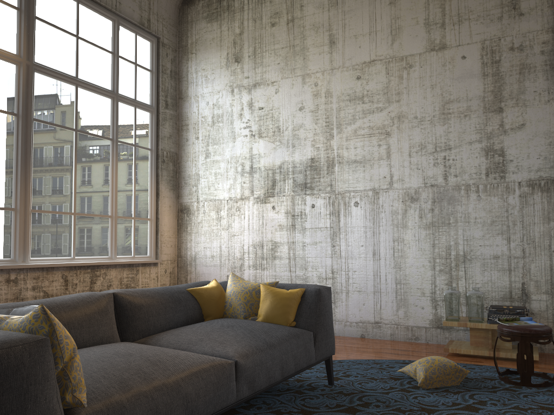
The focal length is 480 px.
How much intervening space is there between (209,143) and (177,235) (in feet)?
4.94

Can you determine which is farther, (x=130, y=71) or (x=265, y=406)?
(x=130, y=71)

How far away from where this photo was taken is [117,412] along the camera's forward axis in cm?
196

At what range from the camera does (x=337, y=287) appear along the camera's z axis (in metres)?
6.22

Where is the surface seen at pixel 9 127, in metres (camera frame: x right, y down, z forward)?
(-2.88, -1.03, 5.17)

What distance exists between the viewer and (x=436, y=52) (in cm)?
577

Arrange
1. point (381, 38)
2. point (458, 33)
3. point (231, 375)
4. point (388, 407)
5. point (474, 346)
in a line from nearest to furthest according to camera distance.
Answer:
point (231, 375) → point (388, 407) → point (474, 346) → point (458, 33) → point (381, 38)

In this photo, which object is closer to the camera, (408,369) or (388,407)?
(388,407)

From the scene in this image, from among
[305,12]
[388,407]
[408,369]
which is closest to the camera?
[388,407]

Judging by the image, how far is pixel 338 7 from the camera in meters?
6.39

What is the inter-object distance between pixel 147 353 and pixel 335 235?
405 cm

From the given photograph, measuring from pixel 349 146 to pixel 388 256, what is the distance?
151 centimetres

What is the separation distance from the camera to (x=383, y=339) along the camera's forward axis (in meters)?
5.91

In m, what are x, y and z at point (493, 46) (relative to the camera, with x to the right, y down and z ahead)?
(2.48, -2.02, 5.48)

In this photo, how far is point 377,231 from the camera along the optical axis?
601 cm

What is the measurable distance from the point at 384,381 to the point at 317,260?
250 cm

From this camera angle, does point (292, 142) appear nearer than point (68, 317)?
No

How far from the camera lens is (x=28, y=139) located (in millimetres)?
5326

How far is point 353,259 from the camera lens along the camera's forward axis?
6140 mm

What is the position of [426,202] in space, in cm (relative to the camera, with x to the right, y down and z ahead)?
(179, -25, 575)

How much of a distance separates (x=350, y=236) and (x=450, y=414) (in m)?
3.16

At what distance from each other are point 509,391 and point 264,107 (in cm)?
473

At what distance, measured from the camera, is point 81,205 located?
5.98 m
